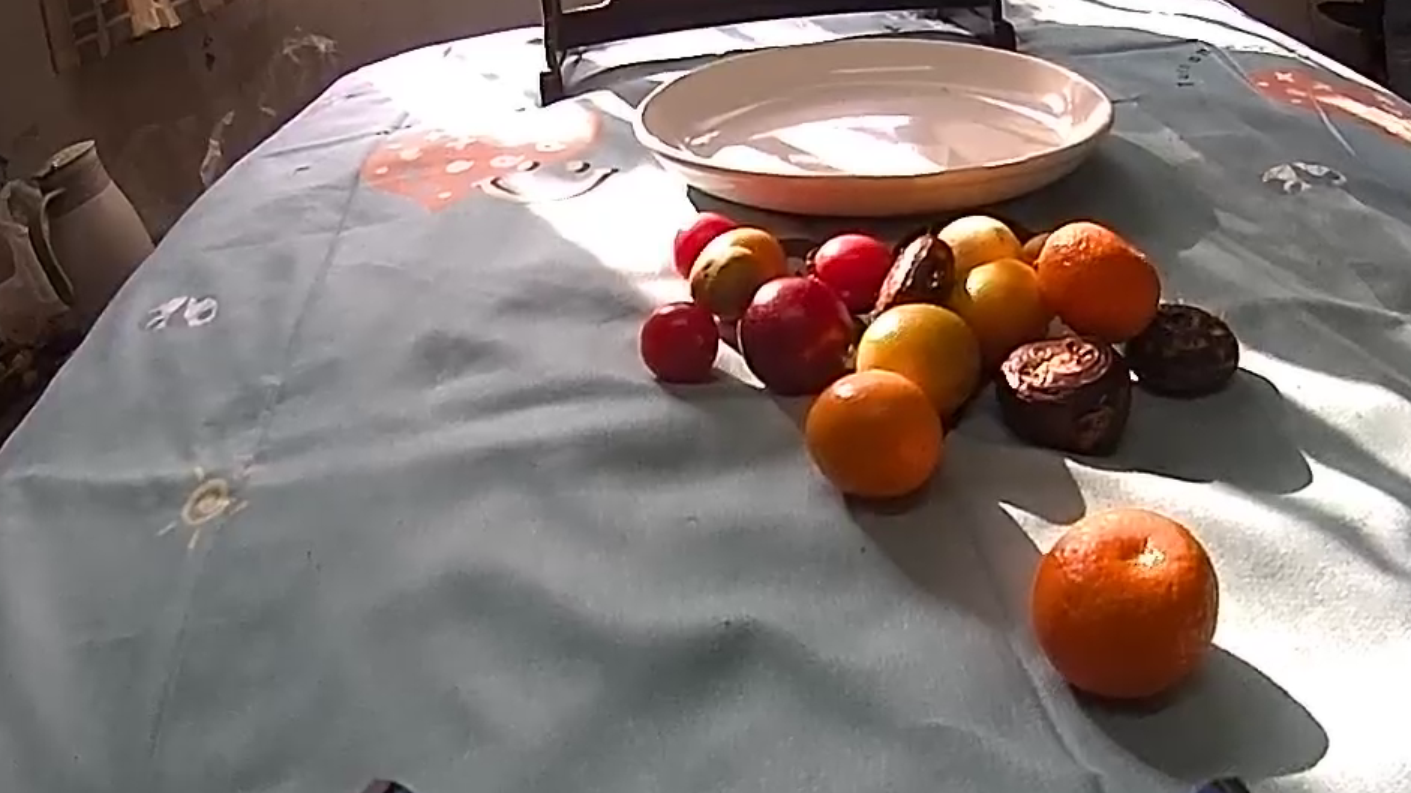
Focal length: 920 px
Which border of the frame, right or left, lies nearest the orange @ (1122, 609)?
right
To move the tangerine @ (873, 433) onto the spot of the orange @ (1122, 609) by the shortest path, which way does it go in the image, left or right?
right
